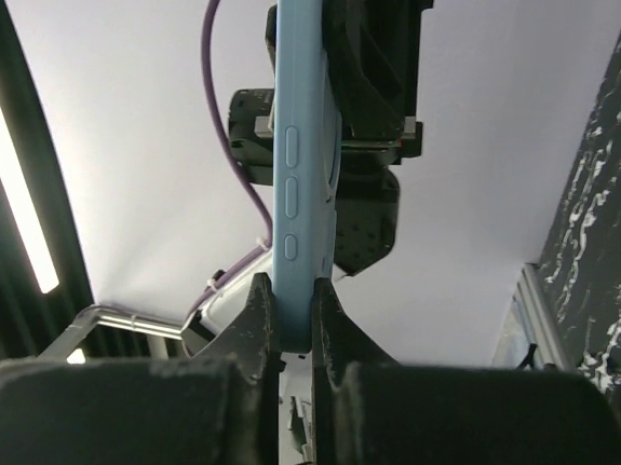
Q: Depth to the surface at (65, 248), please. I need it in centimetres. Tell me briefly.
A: The surface at (65, 248) sits 220.8 cm from the camera.
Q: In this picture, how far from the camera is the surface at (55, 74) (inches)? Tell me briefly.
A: The depth of the surface at (55, 74) is 29.3 in.
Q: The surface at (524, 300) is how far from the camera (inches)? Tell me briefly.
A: In camera coordinates, the surface at (524, 300) has a depth of 27.7 in.
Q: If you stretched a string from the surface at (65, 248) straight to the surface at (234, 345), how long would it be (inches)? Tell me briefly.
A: The surface at (65, 248) and the surface at (234, 345) are 97.8 in apart.
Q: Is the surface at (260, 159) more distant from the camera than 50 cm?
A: Nope
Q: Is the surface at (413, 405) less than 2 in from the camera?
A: Yep
